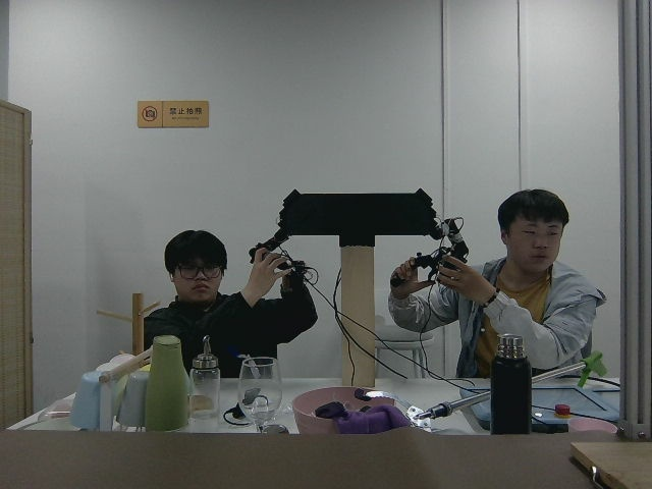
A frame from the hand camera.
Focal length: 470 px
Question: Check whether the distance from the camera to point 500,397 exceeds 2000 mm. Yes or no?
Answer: no

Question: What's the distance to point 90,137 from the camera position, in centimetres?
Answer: It's about 262.1 cm away.

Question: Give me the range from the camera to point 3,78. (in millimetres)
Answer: Approximately 2622 mm.

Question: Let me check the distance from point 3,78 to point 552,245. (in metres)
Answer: Roughly 2.907 m.

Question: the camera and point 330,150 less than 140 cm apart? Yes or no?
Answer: no

